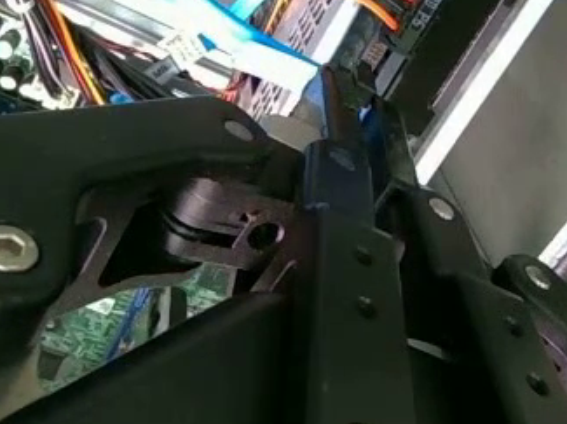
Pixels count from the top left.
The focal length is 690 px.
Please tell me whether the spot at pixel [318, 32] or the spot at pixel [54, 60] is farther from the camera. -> The spot at pixel [54, 60]
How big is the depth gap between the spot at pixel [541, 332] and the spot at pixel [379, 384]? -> 38 mm
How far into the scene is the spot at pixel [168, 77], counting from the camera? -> 268 mm
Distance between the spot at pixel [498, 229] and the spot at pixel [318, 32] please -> 110 mm
